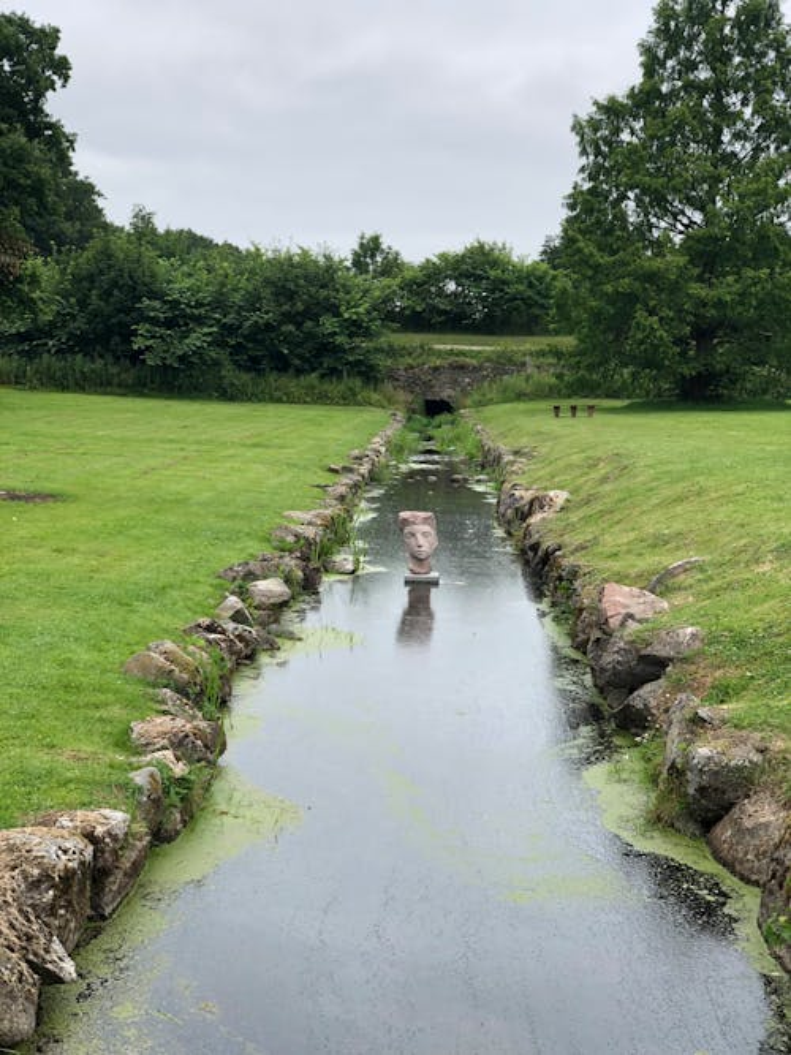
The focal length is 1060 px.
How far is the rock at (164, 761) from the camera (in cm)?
778.7
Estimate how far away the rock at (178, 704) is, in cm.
903.1
